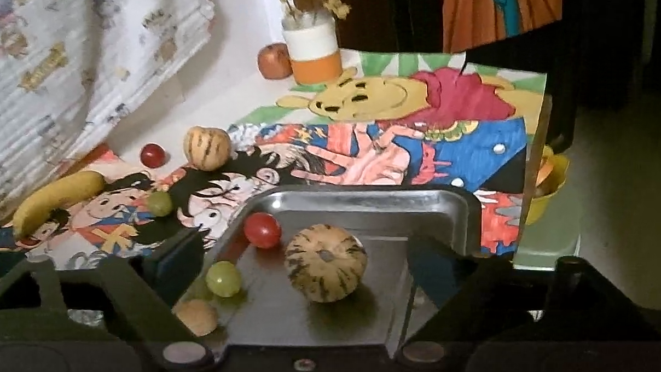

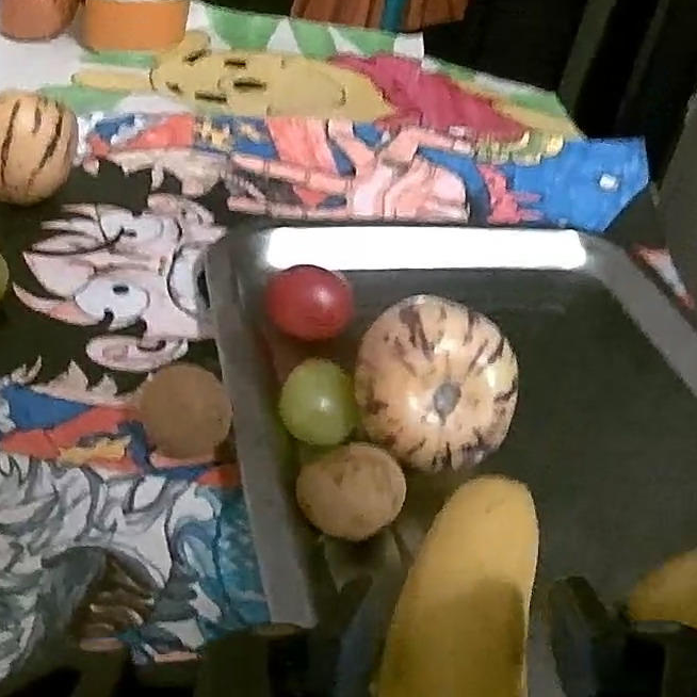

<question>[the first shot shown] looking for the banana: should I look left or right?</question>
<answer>left</answer>
